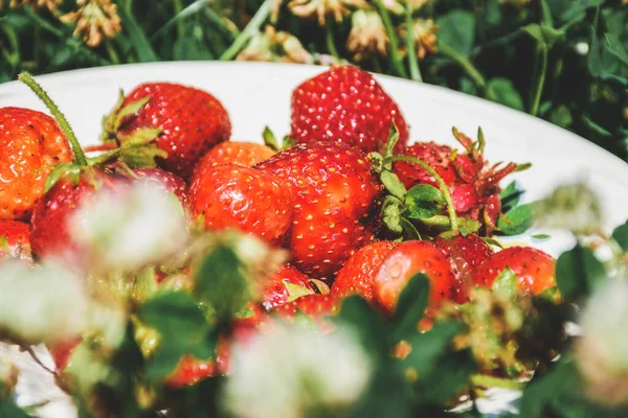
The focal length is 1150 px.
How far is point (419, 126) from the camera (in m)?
0.402
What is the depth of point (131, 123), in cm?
34.1
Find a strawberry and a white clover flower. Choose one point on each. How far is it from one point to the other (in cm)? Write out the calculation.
Strawberry: pixel (328, 203), depth ≈ 30.3 cm
White clover flower: pixel (130, 227), depth ≈ 18.0 cm
Offset across the image ≈ 3.3 cm
Depth offset = 30.3 − 18.0 = 12.3 cm
Distance = √(offset across the image² + depth offset²) = √(3.3² + 12.3²) = 12.7 cm
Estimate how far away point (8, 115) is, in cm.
30.6
